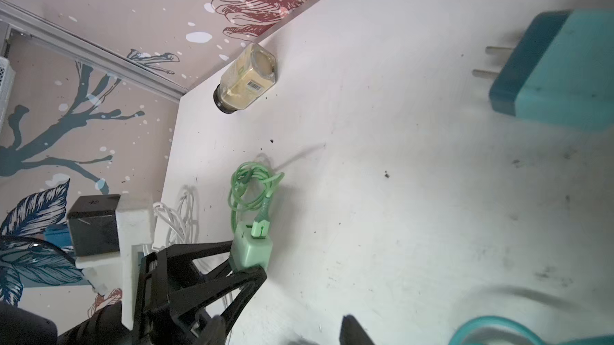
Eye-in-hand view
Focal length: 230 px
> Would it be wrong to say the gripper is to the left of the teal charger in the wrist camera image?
No
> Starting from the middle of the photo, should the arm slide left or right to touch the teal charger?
Right
